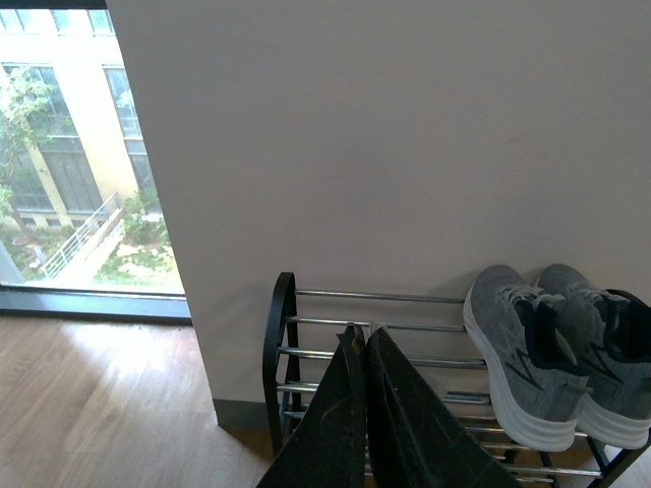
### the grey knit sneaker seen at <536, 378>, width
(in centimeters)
roughly 9.0 cm

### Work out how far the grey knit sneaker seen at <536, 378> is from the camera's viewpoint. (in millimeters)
roughly 393 mm

